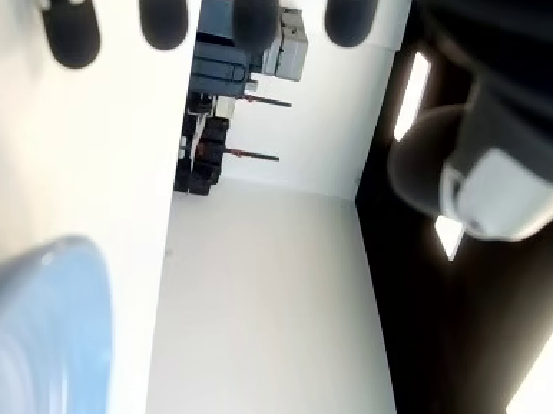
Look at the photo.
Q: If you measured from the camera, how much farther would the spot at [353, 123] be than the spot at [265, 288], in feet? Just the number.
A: 3.5
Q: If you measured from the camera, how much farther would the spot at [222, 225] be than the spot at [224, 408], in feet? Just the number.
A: 5.3
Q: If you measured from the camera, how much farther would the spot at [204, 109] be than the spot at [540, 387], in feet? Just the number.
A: 10.8
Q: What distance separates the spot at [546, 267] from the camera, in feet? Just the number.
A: 11.5
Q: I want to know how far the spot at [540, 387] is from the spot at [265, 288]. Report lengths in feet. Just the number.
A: 9.3
